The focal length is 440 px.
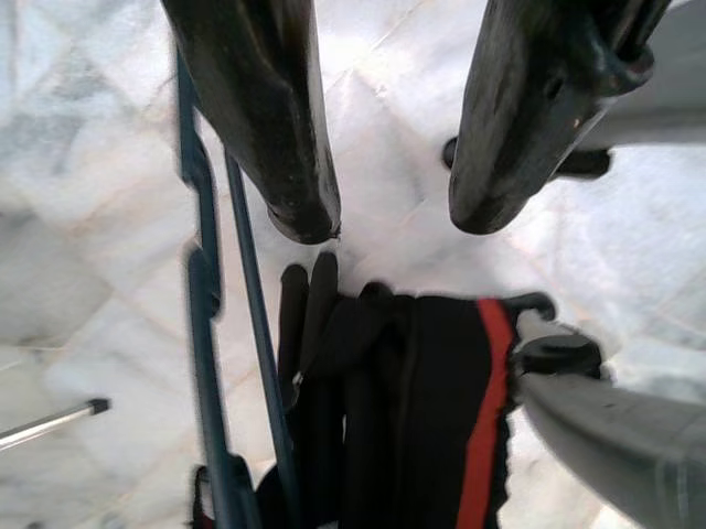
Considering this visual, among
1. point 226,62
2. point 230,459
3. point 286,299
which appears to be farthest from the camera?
point 286,299

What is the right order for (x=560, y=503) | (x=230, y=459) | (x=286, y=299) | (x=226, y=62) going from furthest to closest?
(x=560, y=503) → (x=286, y=299) → (x=230, y=459) → (x=226, y=62)

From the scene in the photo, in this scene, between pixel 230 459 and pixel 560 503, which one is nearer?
pixel 230 459

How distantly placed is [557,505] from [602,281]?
18.07 inches

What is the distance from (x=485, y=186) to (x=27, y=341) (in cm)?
101.9

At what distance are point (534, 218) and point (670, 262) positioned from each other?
0.25 metres

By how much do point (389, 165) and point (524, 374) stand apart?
455 millimetres

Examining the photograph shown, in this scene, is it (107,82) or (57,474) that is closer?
(107,82)

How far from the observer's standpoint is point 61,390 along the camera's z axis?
2.823 feet

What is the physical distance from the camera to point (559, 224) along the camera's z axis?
2.422ft

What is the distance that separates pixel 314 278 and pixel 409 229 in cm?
19.1

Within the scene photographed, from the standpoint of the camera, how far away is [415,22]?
70.3 centimetres

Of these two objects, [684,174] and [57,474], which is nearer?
[684,174]

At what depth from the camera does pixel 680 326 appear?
0.77 metres

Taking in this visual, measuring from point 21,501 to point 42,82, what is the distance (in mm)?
834

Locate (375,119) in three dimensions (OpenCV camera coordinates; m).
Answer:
(0.037, -0.252, 0.730)

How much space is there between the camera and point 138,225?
78.4 centimetres

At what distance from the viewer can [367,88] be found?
0.72 meters

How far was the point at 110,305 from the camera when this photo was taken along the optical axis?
82.0 cm

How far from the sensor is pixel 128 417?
0.86 m

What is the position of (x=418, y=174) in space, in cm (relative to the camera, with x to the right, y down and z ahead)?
(11.0, -16.3, 74.1)

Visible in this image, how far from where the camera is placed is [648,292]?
2.497ft

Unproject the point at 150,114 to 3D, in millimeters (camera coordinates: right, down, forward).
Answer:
(-344, -268, 745)
